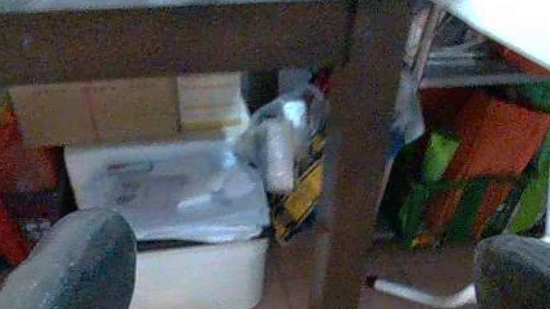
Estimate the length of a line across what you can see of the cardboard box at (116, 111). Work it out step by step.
Actual size ≈ 30.5 cm
Endpoints: (17, 116), (177, 108)
Size in the image = √((177 - 17)² + (116 - 108)²) = 160 px
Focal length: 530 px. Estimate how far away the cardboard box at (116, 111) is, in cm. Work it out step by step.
Distance = focal length × actual size / size in the image = 530 × 30.5 / 160 = 101.0 cm
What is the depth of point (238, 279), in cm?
103.9
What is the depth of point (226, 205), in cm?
95.9
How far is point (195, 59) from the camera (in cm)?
53.3
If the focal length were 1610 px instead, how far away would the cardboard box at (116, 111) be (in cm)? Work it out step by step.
Distance = focal length × actual size / size in the image = 1610 × 30.5 / 160 = 306.9 cm
